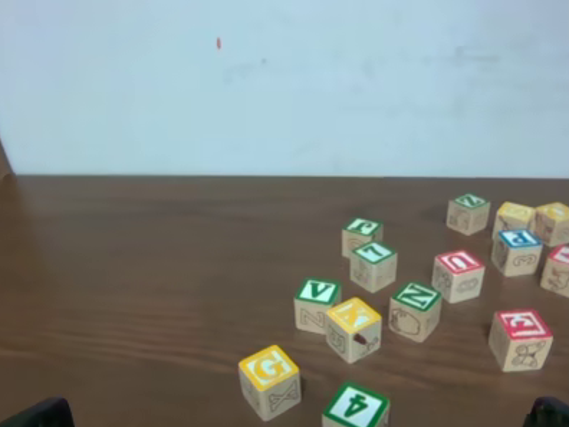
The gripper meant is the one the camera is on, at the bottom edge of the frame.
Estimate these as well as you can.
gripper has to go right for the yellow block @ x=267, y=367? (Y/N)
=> N
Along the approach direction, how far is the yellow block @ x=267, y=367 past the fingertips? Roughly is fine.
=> ~7 in
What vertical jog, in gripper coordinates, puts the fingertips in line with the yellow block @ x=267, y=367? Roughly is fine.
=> 5 in down
